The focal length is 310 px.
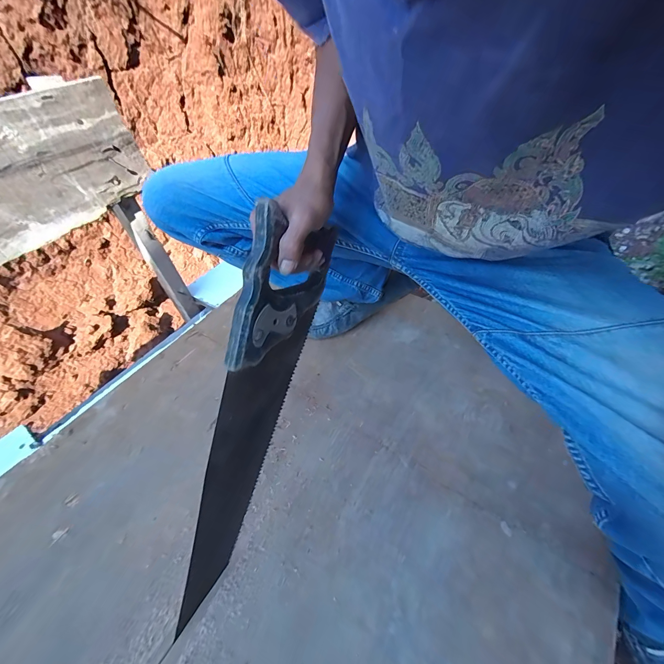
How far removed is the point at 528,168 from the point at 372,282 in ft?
1.244

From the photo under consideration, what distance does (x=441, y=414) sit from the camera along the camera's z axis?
0.517 meters

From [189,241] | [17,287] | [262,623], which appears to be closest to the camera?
[262,623]

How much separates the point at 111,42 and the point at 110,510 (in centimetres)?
169.3

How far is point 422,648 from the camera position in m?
0.338

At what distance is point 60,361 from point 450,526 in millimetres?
1537

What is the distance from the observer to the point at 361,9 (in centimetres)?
16.1

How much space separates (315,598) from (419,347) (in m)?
0.425

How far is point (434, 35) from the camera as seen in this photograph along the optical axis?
0.466 feet

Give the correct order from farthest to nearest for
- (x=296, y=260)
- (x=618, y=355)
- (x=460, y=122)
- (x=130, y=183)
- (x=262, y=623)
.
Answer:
(x=130, y=183) → (x=262, y=623) → (x=296, y=260) → (x=618, y=355) → (x=460, y=122)

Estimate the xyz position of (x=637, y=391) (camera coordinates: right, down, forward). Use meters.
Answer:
(0.215, 0.042, 0.215)

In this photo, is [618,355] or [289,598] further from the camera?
[289,598]

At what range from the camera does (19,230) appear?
0.471 m

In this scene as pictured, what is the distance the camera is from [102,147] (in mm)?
514

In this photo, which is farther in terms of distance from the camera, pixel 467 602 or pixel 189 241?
pixel 189 241

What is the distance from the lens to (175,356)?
64.0cm

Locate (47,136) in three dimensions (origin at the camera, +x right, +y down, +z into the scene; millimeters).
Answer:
(-425, -293, 458)

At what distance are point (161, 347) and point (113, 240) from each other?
104.7 centimetres

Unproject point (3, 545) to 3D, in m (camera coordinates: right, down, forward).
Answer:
(-0.463, 0.302, 0.432)

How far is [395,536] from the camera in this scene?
0.408 m

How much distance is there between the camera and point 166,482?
469mm

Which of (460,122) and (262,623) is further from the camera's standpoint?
(262,623)

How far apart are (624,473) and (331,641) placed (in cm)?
35.2
